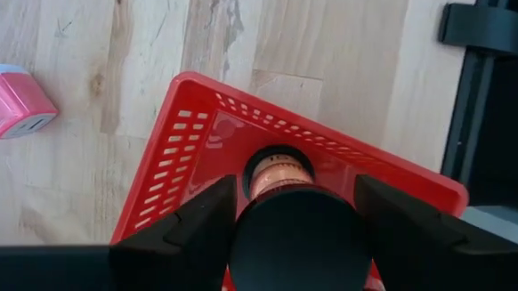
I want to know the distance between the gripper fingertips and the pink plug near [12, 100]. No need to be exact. around 160 millimeters
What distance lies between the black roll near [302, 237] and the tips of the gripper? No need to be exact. around 31 millimeters
